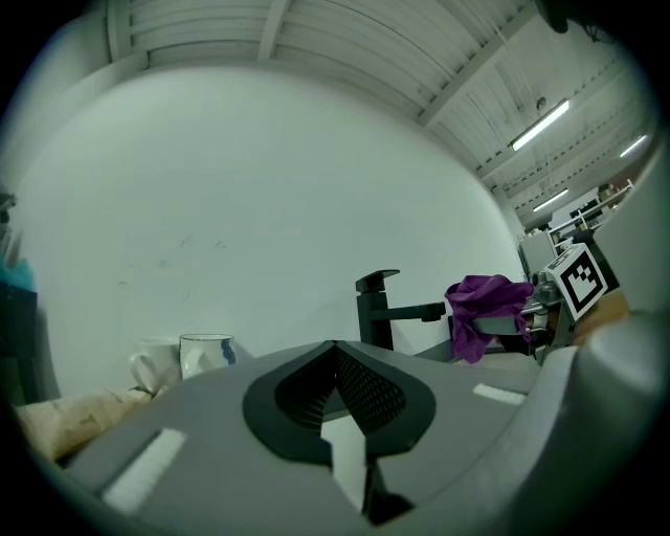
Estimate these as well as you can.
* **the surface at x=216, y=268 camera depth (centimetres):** 24.3
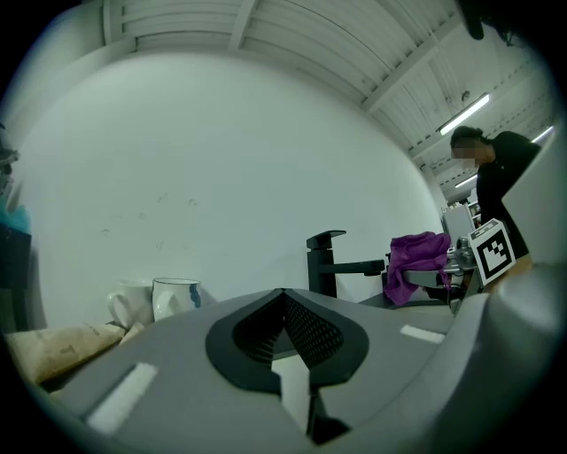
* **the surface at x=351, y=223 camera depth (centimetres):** 42.9
